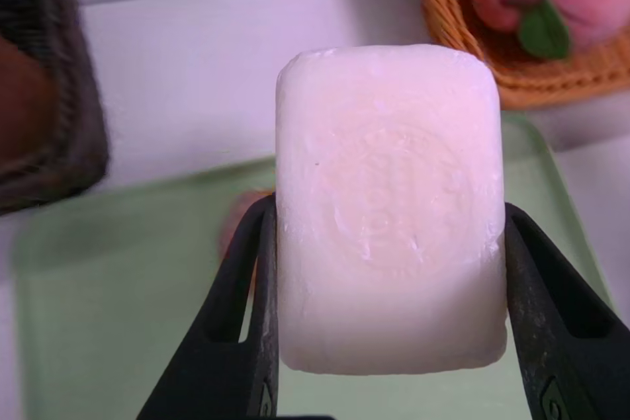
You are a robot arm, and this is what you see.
Which way should the camera pan to bring the tray located at column 116, row 249 to the middle of the frame: right or left? Answer: Left.
To set a cup down as far from the tray located at column 116, row 249 as possible, which side of the image should it go on, left or right? Answer: Right.
